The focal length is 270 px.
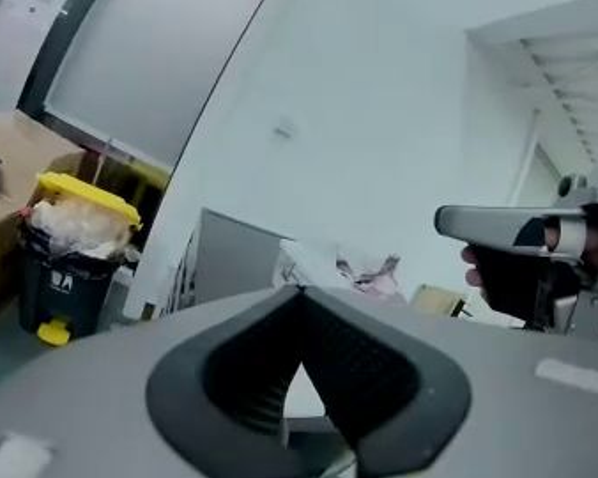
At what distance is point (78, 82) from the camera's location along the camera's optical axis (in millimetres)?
1019

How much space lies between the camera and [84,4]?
2.644ft

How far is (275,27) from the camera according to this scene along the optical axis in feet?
3.07

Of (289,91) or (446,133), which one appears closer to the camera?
(289,91)

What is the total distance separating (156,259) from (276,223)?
1.958 feet

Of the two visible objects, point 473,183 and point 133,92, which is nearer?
point 133,92

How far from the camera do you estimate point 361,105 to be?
3.929 feet

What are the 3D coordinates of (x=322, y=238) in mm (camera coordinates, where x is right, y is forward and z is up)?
(125, 1425, 2)

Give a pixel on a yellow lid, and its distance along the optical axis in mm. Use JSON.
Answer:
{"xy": [96, 199], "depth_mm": 753}

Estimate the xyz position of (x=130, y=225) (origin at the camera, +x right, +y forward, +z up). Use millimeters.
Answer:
(-666, 974, 24)

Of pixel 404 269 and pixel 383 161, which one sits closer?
pixel 383 161

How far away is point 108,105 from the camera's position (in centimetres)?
112.0

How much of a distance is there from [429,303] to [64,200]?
215.2 cm

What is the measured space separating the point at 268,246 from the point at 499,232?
650 millimetres

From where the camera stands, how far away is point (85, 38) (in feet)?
3.03

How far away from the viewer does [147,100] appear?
1.16 metres

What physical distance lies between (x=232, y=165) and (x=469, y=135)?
1.49m

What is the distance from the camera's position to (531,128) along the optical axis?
5.555 feet
